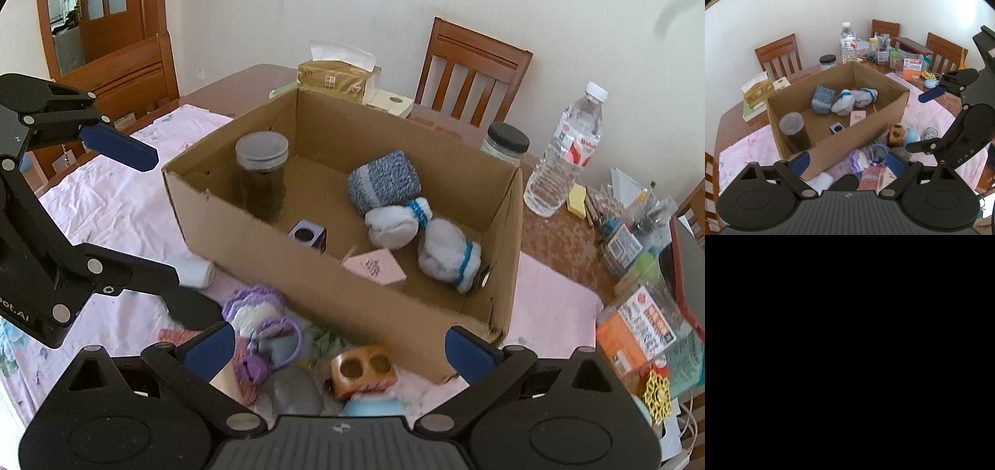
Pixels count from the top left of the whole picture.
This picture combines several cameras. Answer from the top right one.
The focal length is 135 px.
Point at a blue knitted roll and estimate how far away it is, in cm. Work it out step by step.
Location: (822, 99)
Edge pixels: (818, 114), (827, 87)
Size in pixels = √((827 - 818)² + (114 - 87)²) = 28 px
Real size ≈ 7.8 cm
Distance from the camera = focal length × real size / size in pixels = 135 × 7.8 / 28 = 37.6 cm
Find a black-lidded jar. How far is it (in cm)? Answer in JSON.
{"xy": [828, 62], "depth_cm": 50.9}
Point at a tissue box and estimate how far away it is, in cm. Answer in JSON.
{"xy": [757, 91], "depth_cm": 41.9}
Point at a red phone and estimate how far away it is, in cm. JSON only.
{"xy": [913, 45], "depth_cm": 38.4}
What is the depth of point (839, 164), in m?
0.287
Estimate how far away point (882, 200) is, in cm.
5.4
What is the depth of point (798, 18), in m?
0.900
